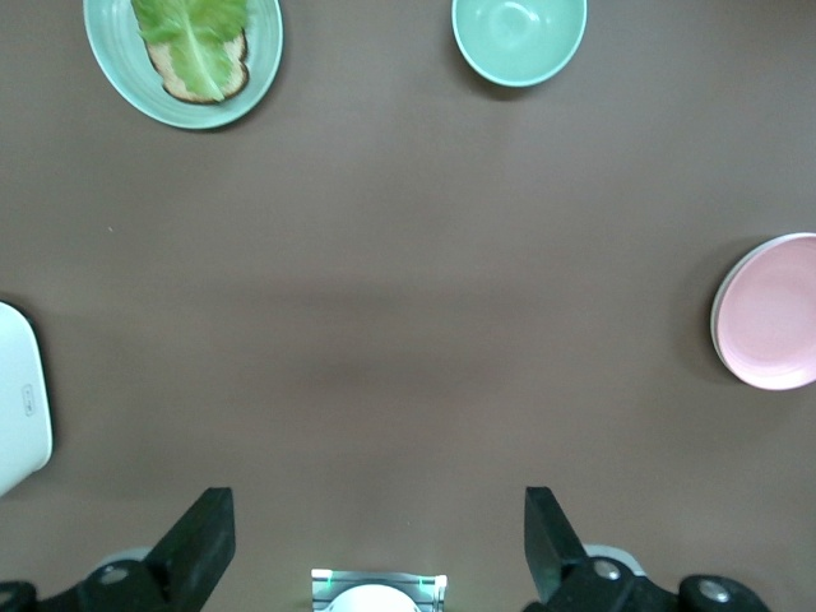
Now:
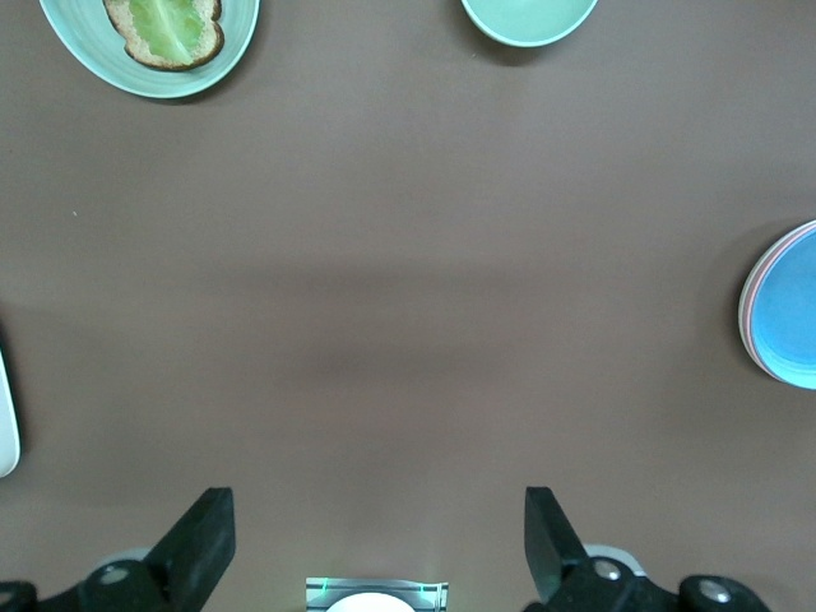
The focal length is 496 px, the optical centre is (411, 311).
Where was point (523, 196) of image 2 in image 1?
[514, 216]
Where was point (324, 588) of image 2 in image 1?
[329, 581]
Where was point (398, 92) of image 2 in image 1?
[402, 123]
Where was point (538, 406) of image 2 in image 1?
[529, 407]
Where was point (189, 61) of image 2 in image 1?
[220, 97]
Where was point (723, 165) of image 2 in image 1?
[693, 188]
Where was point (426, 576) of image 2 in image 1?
[426, 570]
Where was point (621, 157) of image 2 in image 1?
[602, 181]
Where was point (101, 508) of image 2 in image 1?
[123, 502]
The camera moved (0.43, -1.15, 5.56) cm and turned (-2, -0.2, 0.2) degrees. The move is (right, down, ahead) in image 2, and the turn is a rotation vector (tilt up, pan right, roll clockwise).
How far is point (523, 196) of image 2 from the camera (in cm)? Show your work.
Same point in image 1: (514, 216)
Lens distortion: small
With the camera's turn undone = (514, 216) rotated by (2, 0.2, -0.2) degrees = (516, 197)
Parallax in x = 516 - 523 = -7 px, too small to triangulate
Estimated depth ~ 52.8 cm
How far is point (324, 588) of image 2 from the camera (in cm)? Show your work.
Same point in image 1: (329, 581)
Lens distortion: small
With the camera's turn undone = (329, 581) rotated by (2, 0.2, -0.2) degrees = (333, 559)
Parallax in y = 559 - 588 = -29 px
Pixels from centre = 559 - 311 = 248 px
Depth = (focal length * move down - pixels from centre * move ahead) / parallax = (496 * (-1.15) - 248 * 5.56) / (-29) = (-570.4 - 1378.88) / (-29) = -1949.28 / (-29) = 67.2 cm
